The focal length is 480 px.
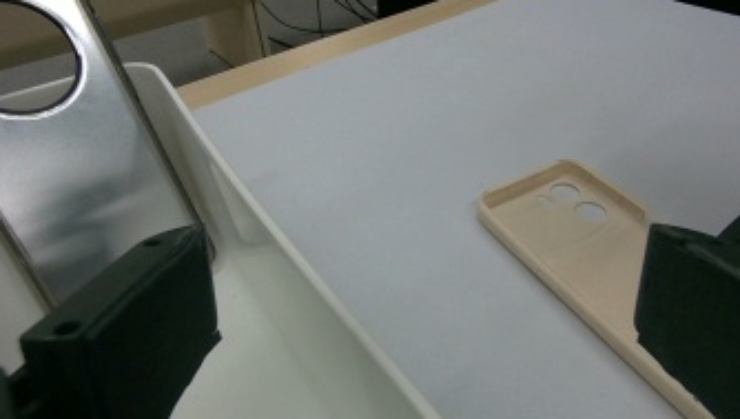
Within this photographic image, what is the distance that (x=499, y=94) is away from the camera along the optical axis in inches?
15.74

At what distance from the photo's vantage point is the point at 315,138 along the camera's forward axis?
14.40 inches

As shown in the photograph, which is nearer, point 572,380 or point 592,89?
point 572,380

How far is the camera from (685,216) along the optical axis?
0.919 ft

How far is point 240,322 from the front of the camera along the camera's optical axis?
23.9cm

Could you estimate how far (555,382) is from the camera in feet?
0.679

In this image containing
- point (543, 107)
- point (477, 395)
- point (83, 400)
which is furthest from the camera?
point (543, 107)

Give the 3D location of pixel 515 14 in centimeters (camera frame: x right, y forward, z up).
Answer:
(16.2, 52.8, 21.7)

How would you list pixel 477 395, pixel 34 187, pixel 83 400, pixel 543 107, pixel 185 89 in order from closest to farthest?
pixel 83 400 → pixel 477 395 → pixel 34 187 → pixel 543 107 → pixel 185 89

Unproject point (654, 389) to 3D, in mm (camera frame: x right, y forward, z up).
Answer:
(123, 201, -77)

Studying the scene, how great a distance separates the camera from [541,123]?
36.4cm

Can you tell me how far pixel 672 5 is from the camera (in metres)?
0.518

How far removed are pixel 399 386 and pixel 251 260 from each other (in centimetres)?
12.6

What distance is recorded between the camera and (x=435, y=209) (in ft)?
0.978

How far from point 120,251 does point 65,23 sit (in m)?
0.113

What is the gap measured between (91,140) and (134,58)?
7.254 feet

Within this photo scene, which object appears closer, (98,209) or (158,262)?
(158,262)

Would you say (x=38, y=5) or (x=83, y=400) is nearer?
(x=83, y=400)

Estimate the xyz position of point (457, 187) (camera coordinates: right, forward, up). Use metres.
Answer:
(0.057, 0.313, 0.014)

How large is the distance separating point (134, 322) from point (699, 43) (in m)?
0.541

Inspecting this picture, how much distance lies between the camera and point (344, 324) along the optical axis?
0.124m

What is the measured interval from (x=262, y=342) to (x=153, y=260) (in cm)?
16.0

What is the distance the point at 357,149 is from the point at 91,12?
0.583ft
